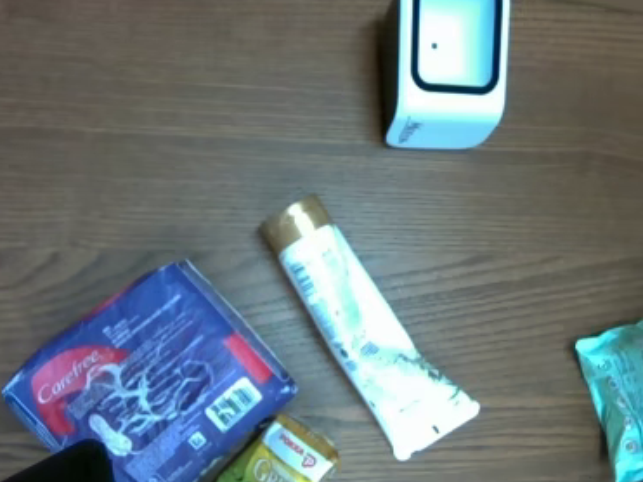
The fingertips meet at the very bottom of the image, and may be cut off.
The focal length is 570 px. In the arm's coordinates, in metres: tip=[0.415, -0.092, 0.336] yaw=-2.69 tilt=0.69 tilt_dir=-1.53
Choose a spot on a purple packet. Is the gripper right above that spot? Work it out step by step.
Purple packet: pixel (160, 382)
Spot straight below the gripper: (259, 395)
Gap right in the picture ≈ -0.060 m
Gap up in the picture ≈ 0.008 m
Picture right, in the arm's axes = (cos(yaw), sin(yaw)) = (cos(-2.69), sin(-2.69)) = (-0.900, -0.436)
Picture up, in the arm's axes = (-sin(yaw), cos(yaw)) = (0.436, -0.900)
Move = gap right × picture right + gap up × picture up = -0.060 × (-0.900, -0.436) + 0.008 × (0.436, -0.900) = (0.057, 0.019) m
Target = tip + move = (0.415, -0.092) + (0.057, 0.019) = (0.472, -0.073) m
Length of the move = √(0.057² + 0.019²) = 0.060 m
Lined up (within 0.02 m)? 0.060 ≥ 0.02, so no
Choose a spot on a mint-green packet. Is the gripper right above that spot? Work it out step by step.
Mint-green packet: pixel (617, 356)
Spot straight below the gripper: (259, 395)
Gap right in the picture ≈ 0.306 m
Gap up in the picture ≈ 0.031 m
Picture right, in the arm's axes = (cos(yaw), sin(yaw)) = (cos(-2.69), sin(-2.69)) = (-0.900, -0.436)
Picture up, in the arm's axes = (-sin(yaw), cos(yaw)) = (0.436, -0.900)
Move = gap right × picture right + gap up × picture up = 0.306 × (-0.900, -0.436) + 0.031 × (0.436, -0.900) = (-0.262, -0.161) m
Target = tip + move = (0.415, -0.092) + (-0.262, -0.161) = (0.153, -0.253) m
Length of the move = √((-0.262)² + (-0.161)²) = 0.308 m
Lined up (within 0.02 m)? 0.308 ≥ 0.02, so no
